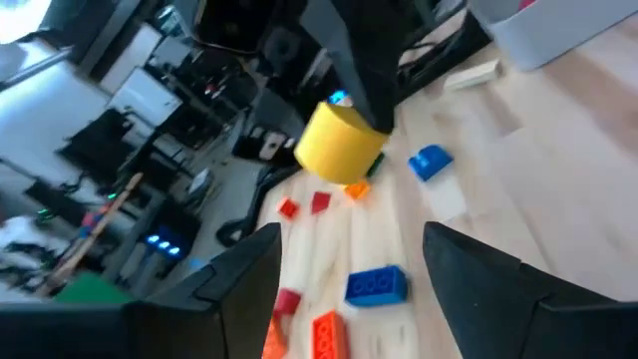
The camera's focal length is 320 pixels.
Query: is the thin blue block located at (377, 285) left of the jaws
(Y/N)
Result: N
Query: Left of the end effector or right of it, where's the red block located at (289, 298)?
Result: Left, I think.
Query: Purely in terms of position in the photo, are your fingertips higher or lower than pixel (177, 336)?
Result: In the photo, the fingertips appear higher than pixel (177, 336).
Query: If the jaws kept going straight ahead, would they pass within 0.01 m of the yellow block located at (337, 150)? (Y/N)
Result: N
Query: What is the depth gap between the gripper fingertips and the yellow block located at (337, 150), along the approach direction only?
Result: About 4.2 cm.
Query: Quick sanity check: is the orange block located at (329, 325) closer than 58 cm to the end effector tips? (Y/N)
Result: Y
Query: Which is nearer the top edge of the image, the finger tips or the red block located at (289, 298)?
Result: The finger tips are nearer the top of the image than the red block located at (289, 298).
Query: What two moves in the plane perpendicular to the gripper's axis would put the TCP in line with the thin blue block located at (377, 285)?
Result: Go 4.6 cm right and 15.9 cm down.
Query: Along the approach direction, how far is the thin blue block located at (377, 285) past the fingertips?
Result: 18.1 cm along the approach axis.
